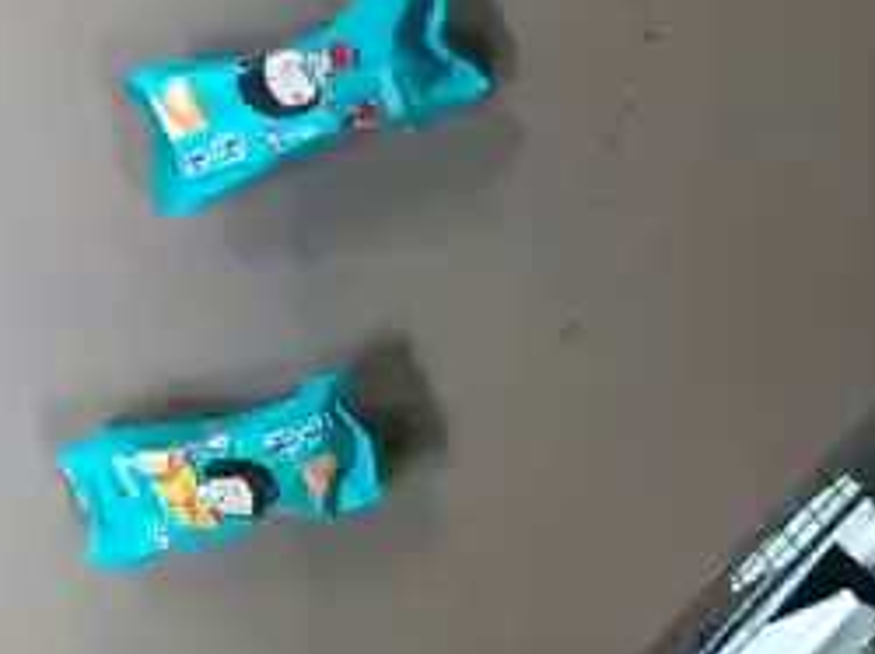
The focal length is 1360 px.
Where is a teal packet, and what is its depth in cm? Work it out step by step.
Position in the image: (232, 117)
Opposite edges: (156, 144), (447, 33)
Apparent size = sqrt((447 - 156)^2 + (144 - 33)^2) = 311 px
True size: about 11.4 cm
Distance = focal length * true size / apparent size = 1360 * 11.4 / 311 = 49.9 cm
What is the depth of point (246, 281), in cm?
54.0
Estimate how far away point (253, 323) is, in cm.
54.3
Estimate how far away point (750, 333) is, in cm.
53.1
